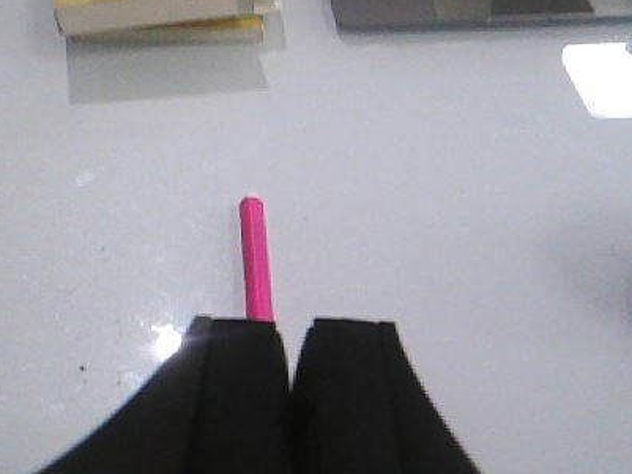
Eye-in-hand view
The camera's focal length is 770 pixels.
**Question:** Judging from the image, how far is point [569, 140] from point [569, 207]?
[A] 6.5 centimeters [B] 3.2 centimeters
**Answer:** A

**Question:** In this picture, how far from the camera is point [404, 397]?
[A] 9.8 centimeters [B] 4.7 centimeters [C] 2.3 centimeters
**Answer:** A

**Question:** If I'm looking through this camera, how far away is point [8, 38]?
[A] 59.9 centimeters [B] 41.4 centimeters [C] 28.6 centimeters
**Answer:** A

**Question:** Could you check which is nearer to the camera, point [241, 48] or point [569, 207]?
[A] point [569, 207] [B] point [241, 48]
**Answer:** A

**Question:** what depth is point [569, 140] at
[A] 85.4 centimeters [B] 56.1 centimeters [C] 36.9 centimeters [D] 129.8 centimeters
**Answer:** B

